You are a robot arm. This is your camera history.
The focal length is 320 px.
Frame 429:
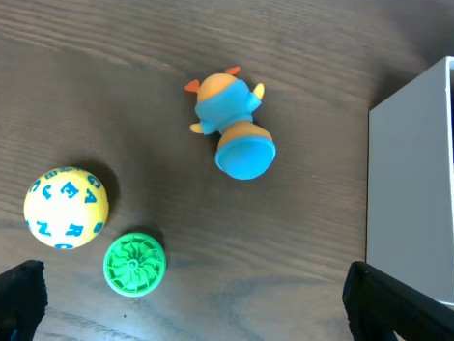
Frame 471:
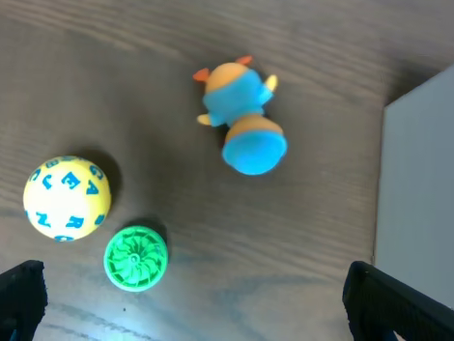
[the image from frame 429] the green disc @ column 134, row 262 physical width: 5 cm
